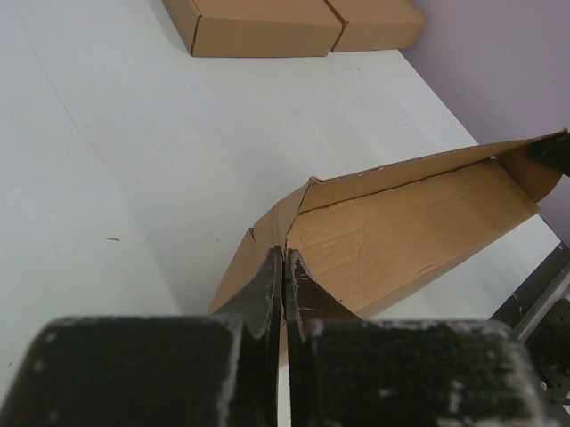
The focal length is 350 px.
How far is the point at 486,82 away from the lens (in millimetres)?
712

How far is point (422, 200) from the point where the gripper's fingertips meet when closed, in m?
0.139

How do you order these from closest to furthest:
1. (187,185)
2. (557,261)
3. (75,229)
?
(75,229)
(187,185)
(557,261)

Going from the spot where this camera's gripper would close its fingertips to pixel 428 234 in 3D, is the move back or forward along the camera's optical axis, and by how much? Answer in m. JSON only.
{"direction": "forward", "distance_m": 0.080}

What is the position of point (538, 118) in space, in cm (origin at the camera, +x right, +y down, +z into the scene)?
(48.2, -18.8, 66.4)

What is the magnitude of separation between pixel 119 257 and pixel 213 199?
0.117 m

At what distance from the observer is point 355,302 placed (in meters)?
0.184

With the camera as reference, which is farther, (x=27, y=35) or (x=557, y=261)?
(x=557, y=261)

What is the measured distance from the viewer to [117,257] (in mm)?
323

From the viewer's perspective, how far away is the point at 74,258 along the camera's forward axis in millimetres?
308

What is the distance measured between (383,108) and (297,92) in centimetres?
17.5

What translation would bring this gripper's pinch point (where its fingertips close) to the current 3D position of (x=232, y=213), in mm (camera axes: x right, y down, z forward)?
(-62, -21, 246)

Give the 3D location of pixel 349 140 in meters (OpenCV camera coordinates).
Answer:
(0.096, -0.117, 0.541)

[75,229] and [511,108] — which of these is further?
[511,108]

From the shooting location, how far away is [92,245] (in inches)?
12.57

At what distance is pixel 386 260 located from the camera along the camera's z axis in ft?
0.678

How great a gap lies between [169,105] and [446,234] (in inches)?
14.18

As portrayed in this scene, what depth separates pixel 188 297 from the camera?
0.330 meters

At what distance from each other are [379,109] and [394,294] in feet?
1.598

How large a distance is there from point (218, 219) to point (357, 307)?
236 millimetres

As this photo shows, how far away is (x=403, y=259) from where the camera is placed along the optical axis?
212 millimetres

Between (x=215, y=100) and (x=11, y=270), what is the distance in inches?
12.06

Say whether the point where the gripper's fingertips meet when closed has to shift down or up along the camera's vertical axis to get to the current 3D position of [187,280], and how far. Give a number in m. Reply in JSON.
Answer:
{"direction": "down", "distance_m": 0.045}

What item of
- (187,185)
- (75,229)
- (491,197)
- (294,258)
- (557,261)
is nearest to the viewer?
(294,258)

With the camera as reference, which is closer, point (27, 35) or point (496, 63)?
point (27, 35)

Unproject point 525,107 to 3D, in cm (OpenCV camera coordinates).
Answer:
(46.5, -21.4, 67.3)

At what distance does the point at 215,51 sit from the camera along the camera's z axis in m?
0.505
